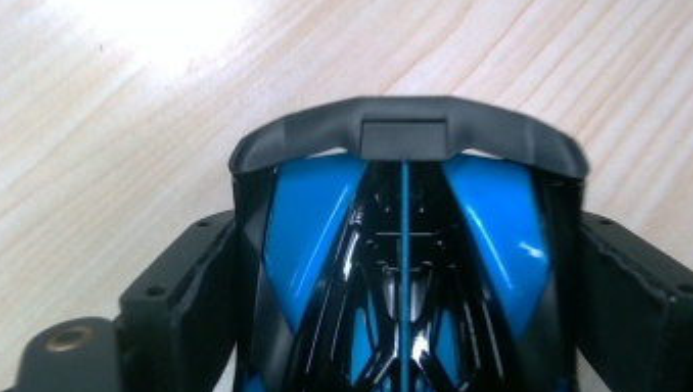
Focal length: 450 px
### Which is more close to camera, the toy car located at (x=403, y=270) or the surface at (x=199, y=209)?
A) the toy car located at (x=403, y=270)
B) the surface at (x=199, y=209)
A

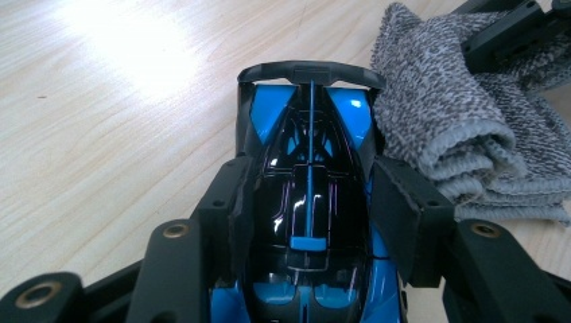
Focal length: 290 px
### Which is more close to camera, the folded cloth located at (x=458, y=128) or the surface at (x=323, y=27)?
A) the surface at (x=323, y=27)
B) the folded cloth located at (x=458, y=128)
B

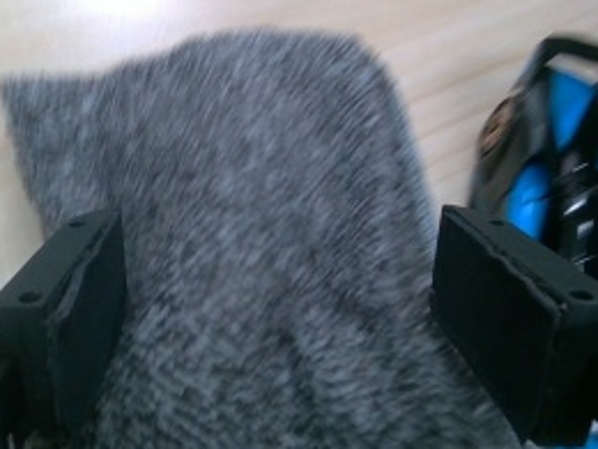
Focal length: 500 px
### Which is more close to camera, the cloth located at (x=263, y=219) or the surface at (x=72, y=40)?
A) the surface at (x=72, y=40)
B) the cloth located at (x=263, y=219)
B

